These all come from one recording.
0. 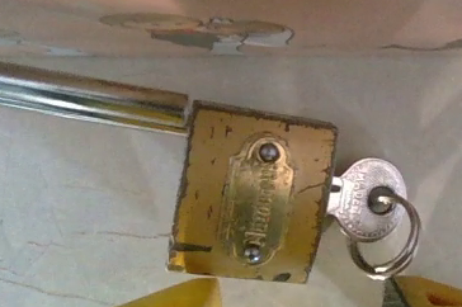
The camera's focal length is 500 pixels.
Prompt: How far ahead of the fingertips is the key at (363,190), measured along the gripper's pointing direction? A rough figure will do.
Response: 1cm

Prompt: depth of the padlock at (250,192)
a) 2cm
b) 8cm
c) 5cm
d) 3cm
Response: b)

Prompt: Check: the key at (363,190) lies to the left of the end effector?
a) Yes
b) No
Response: b)

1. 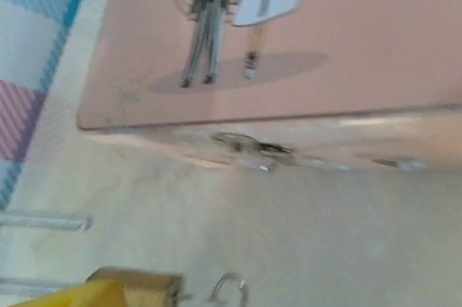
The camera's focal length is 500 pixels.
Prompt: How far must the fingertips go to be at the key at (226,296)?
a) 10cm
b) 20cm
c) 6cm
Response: b)

